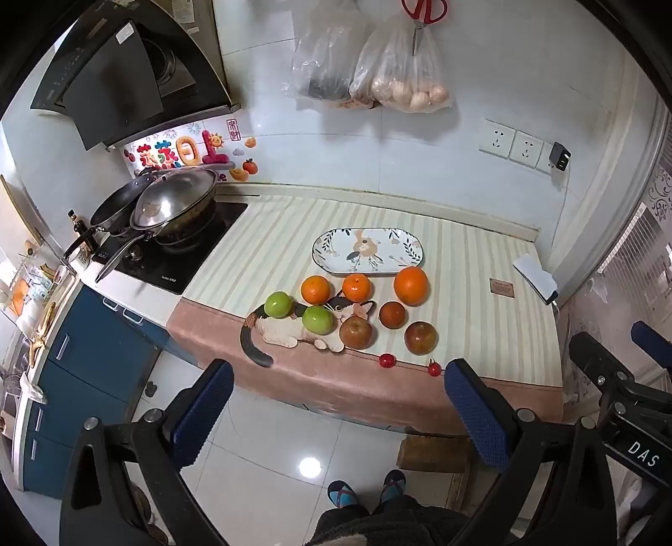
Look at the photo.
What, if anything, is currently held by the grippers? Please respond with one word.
Nothing
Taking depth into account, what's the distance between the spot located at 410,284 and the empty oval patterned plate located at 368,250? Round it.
Around 18 centimeters
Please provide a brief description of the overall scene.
The photograph shows a kitchen viewed from above through a wide-angle lens, with dark gripper arms in the foreground. Assorted fruit and a patterned tray rest on a striped cloth, while pans sit on a black cooktop to the left. Plastic bags and red-handled scissors hang on the wall, and a person's feet in sandals are visible on the tiled floor.
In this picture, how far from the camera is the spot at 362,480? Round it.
Around 92 centimeters
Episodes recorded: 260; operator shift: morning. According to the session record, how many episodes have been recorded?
260 episodes
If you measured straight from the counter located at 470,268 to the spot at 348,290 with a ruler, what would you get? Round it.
Around 34 centimeters
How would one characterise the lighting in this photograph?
Bright, with a floor reflection
